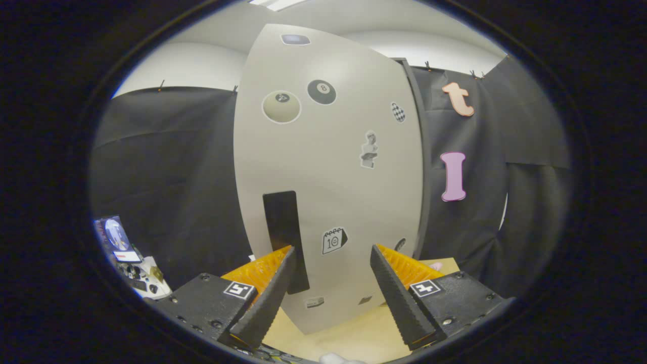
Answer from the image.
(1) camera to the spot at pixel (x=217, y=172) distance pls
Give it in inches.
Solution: I'd estimate 34.5 in.
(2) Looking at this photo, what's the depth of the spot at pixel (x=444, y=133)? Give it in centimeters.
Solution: 63.5 cm or so.
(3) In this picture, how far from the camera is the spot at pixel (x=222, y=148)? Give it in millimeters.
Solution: About 897 mm from the camera.
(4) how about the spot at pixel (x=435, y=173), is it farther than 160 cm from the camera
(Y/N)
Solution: N
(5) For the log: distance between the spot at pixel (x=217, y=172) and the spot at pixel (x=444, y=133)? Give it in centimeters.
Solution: Straight line: 134.8 cm.
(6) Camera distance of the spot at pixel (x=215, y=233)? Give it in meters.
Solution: Roughly 0.830 m.
